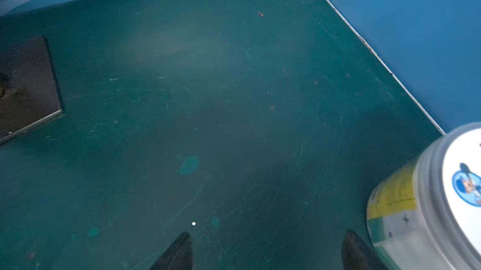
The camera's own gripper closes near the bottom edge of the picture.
the lidded jar near (473, 226) lateral offset from jaws ... Right 9 cm.
